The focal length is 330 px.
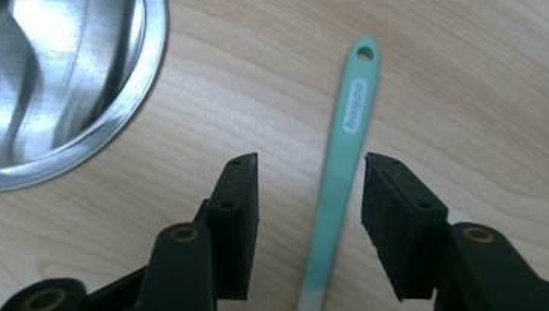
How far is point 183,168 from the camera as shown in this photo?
145mm

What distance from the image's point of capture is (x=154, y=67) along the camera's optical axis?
0.15 meters

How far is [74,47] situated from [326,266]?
147mm

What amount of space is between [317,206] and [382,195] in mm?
56

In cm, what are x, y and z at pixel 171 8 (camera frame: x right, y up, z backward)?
(-4.8, 6.9, -15.5)

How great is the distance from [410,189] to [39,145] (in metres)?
0.15

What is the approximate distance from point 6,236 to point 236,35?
0.13 m

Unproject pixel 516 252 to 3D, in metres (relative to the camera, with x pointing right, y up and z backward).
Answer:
(0.045, -0.018, -0.060)

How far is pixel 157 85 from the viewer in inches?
5.91

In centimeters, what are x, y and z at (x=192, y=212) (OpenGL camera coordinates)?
(-3.5, -2.4, -14.2)

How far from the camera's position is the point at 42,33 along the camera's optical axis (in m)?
0.15

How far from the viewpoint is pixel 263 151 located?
0.476 ft

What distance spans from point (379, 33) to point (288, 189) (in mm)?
84

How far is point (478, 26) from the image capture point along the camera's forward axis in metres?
0.15

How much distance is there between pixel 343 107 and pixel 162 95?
0.266 feet

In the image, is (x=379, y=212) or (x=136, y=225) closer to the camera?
(x=379, y=212)

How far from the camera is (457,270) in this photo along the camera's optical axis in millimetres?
60

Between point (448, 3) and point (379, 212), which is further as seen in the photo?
point (448, 3)

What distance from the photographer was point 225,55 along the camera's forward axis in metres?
0.15

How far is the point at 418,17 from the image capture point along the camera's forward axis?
0.501ft
